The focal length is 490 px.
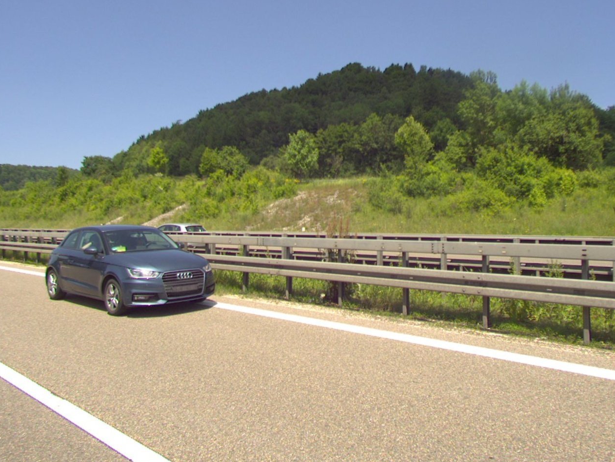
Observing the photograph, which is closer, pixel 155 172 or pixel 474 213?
pixel 474 213

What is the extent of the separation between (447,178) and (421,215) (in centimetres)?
491

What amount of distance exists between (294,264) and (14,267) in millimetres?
12806

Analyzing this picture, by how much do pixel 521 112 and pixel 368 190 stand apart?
19.7m

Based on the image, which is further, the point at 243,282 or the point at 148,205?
the point at 148,205

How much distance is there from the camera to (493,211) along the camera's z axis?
3117 centimetres

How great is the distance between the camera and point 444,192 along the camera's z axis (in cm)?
3721

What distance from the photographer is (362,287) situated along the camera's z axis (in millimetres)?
8952

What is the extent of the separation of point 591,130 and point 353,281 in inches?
1838

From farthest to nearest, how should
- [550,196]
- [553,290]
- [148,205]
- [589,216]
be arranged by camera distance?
1. [148,205]
2. [550,196]
3. [589,216]
4. [553,290]

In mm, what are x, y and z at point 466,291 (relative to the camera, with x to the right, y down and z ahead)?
(2212, 815, 6730)

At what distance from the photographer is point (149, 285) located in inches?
314

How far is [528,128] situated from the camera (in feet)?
159

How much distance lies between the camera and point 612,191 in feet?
92.8

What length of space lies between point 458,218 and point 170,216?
37692mm

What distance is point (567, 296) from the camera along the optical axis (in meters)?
5.92

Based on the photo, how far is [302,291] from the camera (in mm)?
9884

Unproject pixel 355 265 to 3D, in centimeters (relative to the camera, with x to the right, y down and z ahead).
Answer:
(79, 54, 800)

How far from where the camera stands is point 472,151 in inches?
2229

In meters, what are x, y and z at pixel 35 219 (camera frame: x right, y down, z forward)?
(-44.24, -1.90, 80.27)

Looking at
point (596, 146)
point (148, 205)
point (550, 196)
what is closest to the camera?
point (550, 196)

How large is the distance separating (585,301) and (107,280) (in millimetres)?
6895

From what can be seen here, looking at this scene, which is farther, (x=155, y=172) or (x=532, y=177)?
(x=155, y=172)
